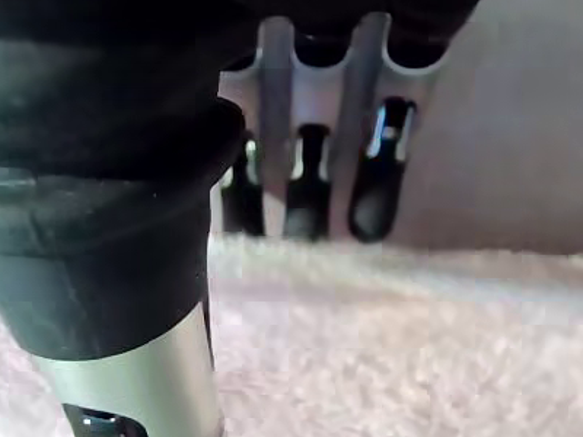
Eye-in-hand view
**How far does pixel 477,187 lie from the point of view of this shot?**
12.8 cm.

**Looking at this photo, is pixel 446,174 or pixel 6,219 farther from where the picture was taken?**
Pixel 446,174.

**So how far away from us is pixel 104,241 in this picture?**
6.3 cm.

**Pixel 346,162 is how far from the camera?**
14.3 cm.

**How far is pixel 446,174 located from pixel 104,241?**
9.9 cm.

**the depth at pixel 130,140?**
6.0 cm.

